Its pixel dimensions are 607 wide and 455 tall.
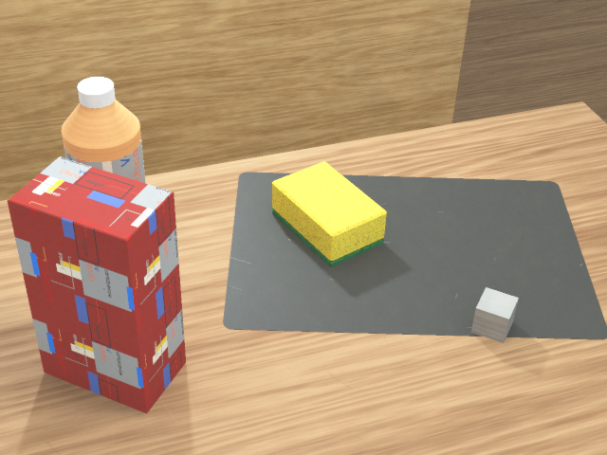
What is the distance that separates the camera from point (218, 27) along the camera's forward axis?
118.1 centimetres

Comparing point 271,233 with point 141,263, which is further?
point 271,233

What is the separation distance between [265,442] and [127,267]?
6.75 inches

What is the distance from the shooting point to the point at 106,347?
0.661m

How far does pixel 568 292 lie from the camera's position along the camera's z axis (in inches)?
31.75

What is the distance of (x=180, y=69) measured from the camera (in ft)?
3.937

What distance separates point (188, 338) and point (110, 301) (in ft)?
0.439

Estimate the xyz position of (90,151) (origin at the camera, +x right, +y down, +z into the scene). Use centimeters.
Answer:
(-18.0, -6.5, 79.0)

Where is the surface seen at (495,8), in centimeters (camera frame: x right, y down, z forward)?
(62.0, -70.9, 301.5)

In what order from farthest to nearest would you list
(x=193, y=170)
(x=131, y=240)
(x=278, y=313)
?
(x=193, y=170), (x=278, y=313), (x=131, y=240)

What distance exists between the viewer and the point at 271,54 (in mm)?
1231

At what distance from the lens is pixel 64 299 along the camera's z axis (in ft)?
2.131

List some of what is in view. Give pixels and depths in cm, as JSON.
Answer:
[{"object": "box", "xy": [101, 280], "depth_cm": 61.8}, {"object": "sponge", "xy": [328, 213], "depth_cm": 82.1}]

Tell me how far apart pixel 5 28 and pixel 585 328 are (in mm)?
734

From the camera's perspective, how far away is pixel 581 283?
2.676 feet

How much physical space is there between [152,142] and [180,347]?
59.0cm

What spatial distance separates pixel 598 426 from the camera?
694mm

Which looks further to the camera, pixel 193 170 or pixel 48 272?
pixel 193 170
